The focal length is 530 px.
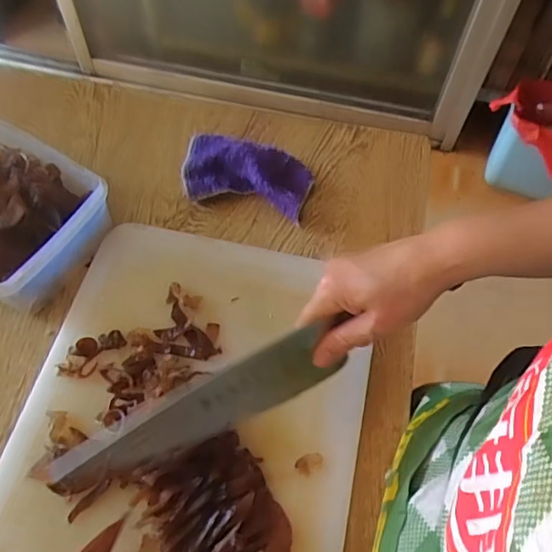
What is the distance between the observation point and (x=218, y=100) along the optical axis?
1.55 metres

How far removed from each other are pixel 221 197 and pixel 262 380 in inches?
10.33

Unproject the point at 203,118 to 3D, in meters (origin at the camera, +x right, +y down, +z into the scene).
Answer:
(-0.091, -0.195, 0.654)

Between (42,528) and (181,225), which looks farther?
(181,225)

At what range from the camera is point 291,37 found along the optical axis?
1413 millimetres

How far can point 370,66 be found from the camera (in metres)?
1.37

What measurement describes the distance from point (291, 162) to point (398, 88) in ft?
3.06

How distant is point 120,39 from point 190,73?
22.8cm

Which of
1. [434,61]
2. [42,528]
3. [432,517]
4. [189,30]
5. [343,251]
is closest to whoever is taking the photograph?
[432,517]

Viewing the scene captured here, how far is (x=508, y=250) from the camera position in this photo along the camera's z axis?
0.34m

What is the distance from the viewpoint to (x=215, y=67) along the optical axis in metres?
1.54

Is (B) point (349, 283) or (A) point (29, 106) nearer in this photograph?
(B) point (349, 283)

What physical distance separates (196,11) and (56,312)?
1165 mm

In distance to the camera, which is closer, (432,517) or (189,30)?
(432,517)

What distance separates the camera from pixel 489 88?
134.7 centimetres

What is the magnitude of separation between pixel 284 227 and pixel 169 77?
3.930 ft

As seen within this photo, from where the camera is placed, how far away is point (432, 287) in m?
0.35

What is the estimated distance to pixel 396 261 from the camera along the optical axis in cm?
35.6

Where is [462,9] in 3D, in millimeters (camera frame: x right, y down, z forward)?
(425, -608, 1201)

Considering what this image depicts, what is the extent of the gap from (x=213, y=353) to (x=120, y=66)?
139.2 centimetres

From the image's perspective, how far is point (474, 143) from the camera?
4.734 feet

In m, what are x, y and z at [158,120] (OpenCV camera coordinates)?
(-0.152, -0.200, 0.678)

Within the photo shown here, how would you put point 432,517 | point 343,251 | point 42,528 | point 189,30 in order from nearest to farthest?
point 432,517, point 42,528, point 343,251, point 189,30
